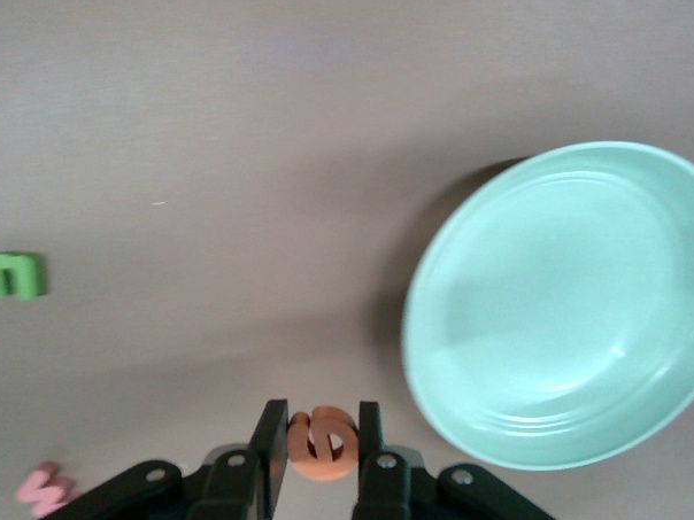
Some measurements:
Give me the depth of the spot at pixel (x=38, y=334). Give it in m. 0.245 m
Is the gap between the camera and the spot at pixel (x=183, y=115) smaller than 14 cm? Nope
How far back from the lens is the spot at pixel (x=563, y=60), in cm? 23.0 cm
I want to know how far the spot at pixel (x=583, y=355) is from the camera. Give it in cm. 27.6 cm
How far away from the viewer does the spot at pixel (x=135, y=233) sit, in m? 0.235 m
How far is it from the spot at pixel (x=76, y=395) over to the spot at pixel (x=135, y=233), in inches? 4.2 in
